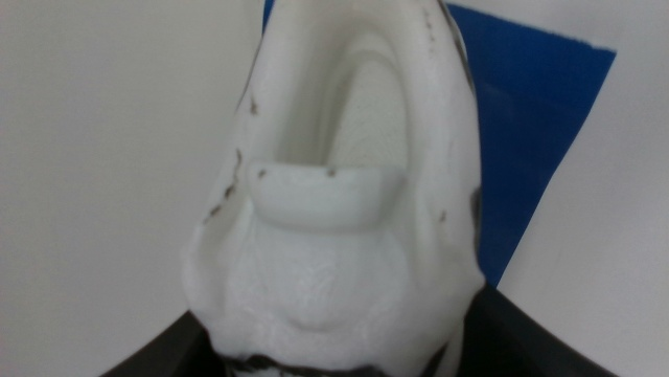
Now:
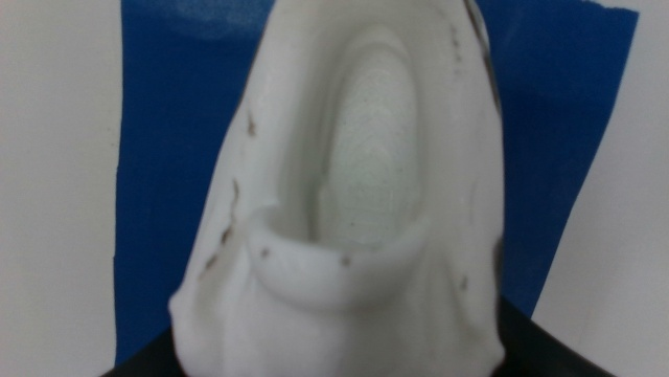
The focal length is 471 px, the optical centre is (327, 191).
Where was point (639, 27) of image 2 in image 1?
[615, 62]
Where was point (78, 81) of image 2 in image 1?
[228, 62]
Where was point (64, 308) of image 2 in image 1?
[197, 212]
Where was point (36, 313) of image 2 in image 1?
[177, 213]
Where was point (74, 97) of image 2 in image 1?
[224, 73]
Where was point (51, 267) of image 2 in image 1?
[192, 183]
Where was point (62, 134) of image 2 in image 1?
[212, 96]
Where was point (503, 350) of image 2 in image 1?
on the gripper
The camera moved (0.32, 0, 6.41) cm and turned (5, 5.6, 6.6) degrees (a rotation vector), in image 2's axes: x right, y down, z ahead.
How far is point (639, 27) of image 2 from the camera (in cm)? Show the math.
In image 1: (615, 62)
Lens distortion: small
With the camera's turn undone = (615, 62) rotated by (-5, -5.6, -6.6) degrees = (537, 83)
Parallax in x = 537 - 639 = -102 px
Pixels from centre = 537 - 327 = 210 px
Depth = (focal length * move right - pixels from centre * move ahead) / parallax = (471 * 0.32 - 210 * 6.41) / (-102) = (150.72 - 1346.1) / (-102) = -1195.38 / (-102) = 11.7 cm
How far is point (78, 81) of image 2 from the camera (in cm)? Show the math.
In image 1: (228, 62)
Lens distortion: small
With the camera's turn undone = (228, 62) rotated by (-5, -5.6, -6.6) degrees = (169, 117)
Parallax in x = 169 - 78 = 91 px
Pixels from centre = 169 - 327 = -158 px
Depth = (focal length * move right - pixels from centre * move ahead) / parallax = (471 * 0.32 - (-158) * 6.41) / 91 = (150.72 - (-1012.78)) / 91 = 1163.5 / 91 = 12.8 cm
